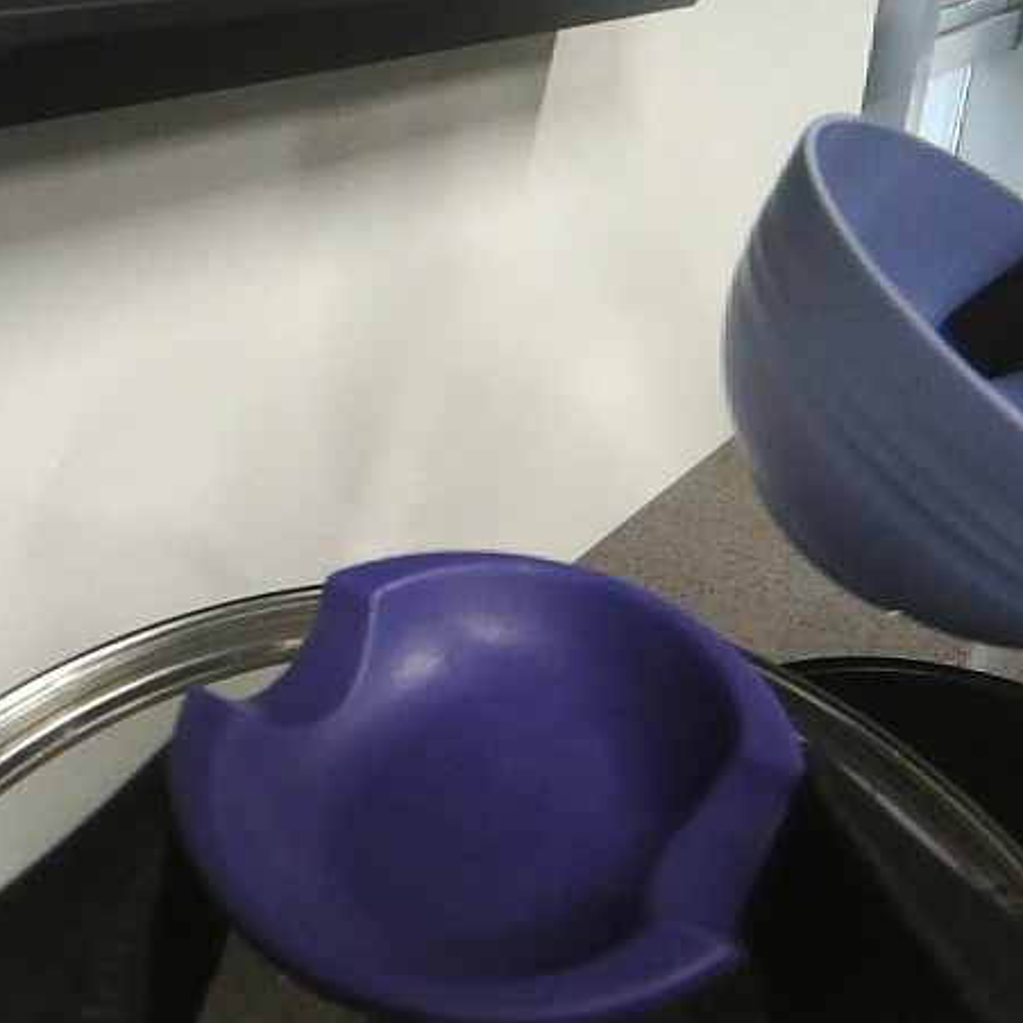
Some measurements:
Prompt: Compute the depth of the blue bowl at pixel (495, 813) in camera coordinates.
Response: approx. 4.4 in

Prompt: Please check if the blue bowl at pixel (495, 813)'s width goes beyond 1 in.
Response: yes

